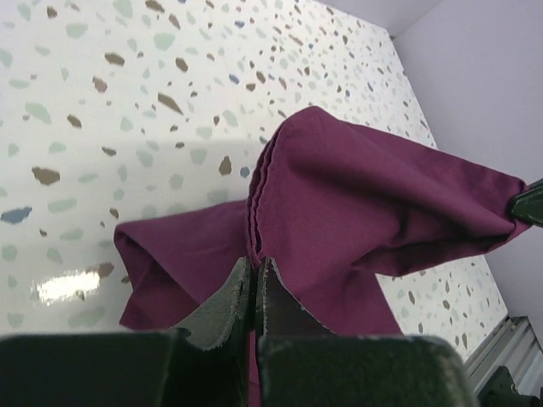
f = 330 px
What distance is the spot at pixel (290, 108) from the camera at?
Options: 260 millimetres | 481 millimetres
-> 481 millimetres
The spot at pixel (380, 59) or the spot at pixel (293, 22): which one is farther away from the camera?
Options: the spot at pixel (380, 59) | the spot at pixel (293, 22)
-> the spot at pixel (380, 59)
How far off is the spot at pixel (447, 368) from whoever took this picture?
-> 31 millimetres
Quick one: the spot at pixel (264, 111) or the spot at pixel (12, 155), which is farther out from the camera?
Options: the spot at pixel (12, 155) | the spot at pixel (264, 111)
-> the spot at pixel (264, 111)
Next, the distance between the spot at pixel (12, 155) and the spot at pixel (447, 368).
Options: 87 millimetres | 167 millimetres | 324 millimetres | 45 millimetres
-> 324 millimetres
